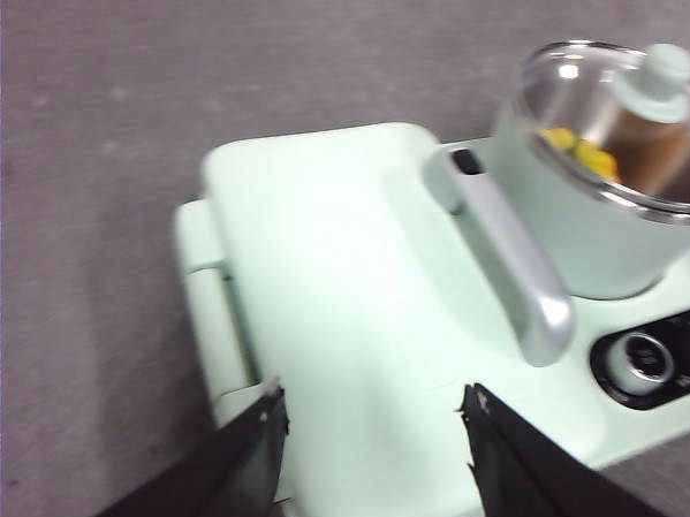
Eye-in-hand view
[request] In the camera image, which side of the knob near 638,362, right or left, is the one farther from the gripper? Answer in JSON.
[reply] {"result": "right"}
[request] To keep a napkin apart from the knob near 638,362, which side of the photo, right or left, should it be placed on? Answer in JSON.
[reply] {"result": "left"}
